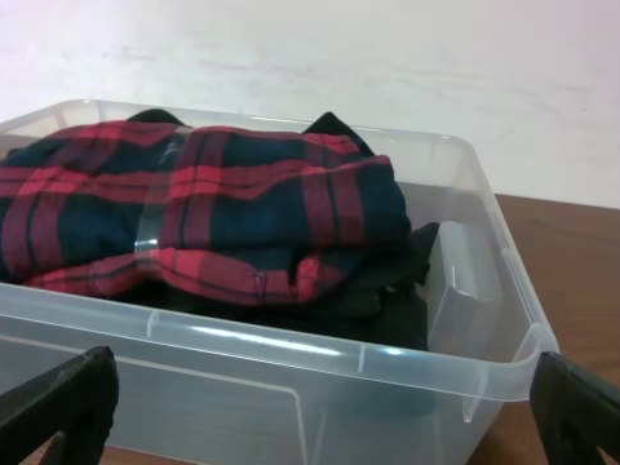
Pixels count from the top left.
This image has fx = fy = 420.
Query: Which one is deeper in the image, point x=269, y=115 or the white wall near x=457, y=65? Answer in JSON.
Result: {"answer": "point x=269, y=115"}
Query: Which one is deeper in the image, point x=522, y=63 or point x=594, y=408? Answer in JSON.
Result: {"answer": "point x=522, y=63"}
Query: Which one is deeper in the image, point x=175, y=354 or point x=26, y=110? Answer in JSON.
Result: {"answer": "point x=26, y=110"}
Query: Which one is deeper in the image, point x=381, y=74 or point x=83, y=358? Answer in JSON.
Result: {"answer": "point x=381, y=74"}
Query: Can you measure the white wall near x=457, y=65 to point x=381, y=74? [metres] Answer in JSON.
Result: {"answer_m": 0.095}
